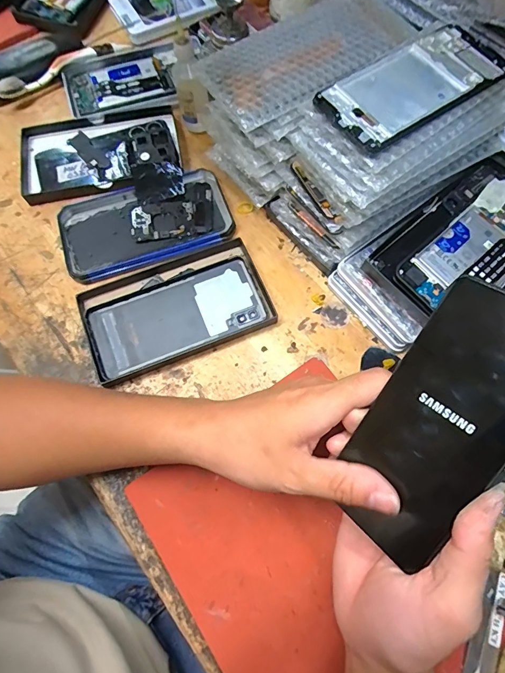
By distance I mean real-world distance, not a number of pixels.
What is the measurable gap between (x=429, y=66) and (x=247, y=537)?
0.405 metres

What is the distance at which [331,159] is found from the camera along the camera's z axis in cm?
30.6

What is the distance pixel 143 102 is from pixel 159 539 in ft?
1.519

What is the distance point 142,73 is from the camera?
464 mm

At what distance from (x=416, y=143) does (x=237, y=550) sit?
1.125ft

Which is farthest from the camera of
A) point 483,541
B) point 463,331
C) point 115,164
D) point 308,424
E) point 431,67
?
point 115,164

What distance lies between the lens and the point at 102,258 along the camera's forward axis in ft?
1.303

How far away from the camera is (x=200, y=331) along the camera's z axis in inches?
14.30

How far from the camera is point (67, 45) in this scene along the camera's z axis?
463mm

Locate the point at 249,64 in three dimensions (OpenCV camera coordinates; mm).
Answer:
(-2, -225, 321)

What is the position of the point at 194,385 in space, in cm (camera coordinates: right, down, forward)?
(-5.3, 4.6, 35.4)

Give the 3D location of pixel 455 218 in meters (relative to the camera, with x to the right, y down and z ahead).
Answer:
(0.183, -0.106, 0.344)

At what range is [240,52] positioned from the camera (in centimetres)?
32.7

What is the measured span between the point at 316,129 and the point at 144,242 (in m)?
0.203

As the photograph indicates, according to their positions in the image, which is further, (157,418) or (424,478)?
(157,418)

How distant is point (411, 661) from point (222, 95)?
0.394 m

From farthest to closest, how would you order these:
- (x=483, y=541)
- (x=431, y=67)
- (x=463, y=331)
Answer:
1. (x=431, y=67)
2. (x=463, y=331)
3. (x=483, y=541)

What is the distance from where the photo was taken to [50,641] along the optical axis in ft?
1.029

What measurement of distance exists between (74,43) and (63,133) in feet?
0.421

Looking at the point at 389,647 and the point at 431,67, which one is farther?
the point at 431,67

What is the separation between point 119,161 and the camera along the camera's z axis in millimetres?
435

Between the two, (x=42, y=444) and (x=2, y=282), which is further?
(x=2, y=282)

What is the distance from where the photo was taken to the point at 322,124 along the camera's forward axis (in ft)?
0.984
